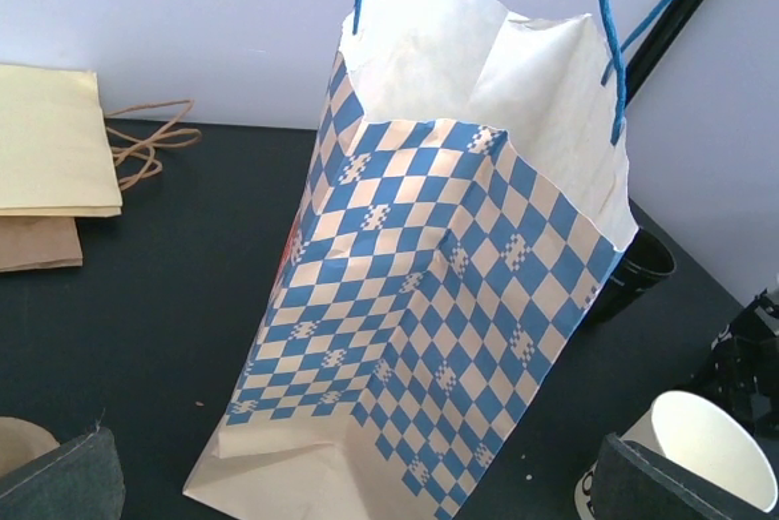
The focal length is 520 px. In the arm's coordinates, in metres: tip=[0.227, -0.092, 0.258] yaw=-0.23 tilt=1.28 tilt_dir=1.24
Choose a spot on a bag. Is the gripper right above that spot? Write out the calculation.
Bag: at (464, 224)
Going straight down, the gripper lands: below the image
Offset right in the image ≈ 0.051 m
Offset up in the image ≈ 0.124 m
Image right, in the arm's axes = (cos(yaw), sin(yaw)) = (cos(-0.23), sin(-0.23)) = (0.974, -0.228)
Image up, in the arm's axes = (-sin(yaw), cos(yaw)) = (0.228, 0.974)
Move = offset right × image right + offset up × image up = 0.051 × (0.974, -0.228) + 0.124 × (0.228, 0.974) = (0.078, 0.109) m
Goal = tip + move = (0.227, -0.092) + (0.078, 0.109) = (0.305, 0.017) m
Distance to move = √(0.078² + 0.109²) = 0.134 m
Lined up (within 0.02 m)? 0.134 ≥ 0.02, so no
